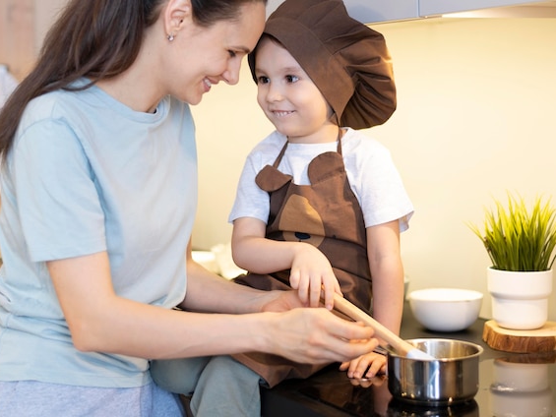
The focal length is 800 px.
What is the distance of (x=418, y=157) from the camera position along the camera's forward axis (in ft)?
5.69

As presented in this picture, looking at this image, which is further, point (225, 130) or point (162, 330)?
point (225, 130)

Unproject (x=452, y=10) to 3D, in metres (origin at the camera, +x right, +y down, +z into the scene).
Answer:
(0.25, -0.28, 1.13)

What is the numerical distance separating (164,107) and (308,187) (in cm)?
27

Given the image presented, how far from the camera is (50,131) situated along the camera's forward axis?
1.04 metres

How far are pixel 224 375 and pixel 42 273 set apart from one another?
0.30 meters

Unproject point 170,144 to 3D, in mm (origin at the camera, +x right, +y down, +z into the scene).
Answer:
(-166, -100, 1240)

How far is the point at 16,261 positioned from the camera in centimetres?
113

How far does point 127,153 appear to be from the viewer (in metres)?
1.13

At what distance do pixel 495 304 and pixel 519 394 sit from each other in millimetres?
323

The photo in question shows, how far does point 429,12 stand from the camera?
3.82ft

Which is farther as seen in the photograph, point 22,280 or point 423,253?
point 423,253

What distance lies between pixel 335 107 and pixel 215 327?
473 millimetres

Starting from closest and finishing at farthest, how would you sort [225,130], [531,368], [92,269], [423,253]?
[92,269]
[531,368]
[423,253]
[225,130]

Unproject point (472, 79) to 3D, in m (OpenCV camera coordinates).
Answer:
(0.39, -0.26, 1.59)

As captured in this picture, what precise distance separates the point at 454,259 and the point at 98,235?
882mm

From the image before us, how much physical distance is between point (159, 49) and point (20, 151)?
240 mm

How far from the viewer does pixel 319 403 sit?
3.55 ft

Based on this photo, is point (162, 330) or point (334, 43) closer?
point (162, 330)

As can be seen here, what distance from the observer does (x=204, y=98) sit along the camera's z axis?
92.4 inches

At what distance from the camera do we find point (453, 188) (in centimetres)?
166

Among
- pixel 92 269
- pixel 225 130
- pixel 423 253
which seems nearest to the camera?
pixel 92 269

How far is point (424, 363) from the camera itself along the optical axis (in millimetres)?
1044
